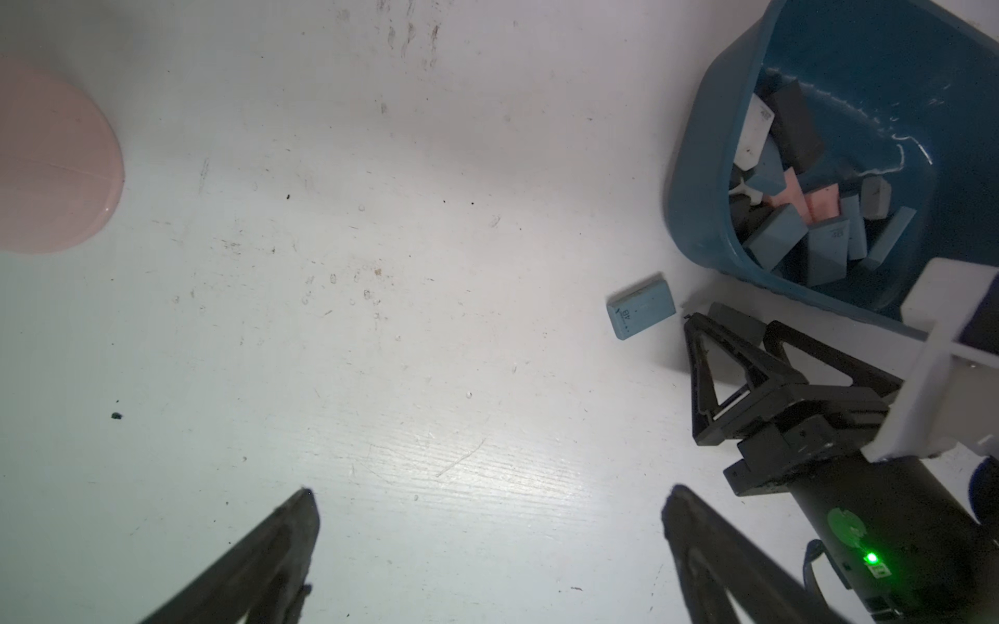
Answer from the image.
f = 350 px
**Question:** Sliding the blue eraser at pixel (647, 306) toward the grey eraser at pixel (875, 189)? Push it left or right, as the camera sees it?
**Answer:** Right.

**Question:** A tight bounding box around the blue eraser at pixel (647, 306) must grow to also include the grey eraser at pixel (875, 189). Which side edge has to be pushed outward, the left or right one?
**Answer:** Right.

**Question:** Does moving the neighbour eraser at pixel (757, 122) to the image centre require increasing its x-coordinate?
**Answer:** No.

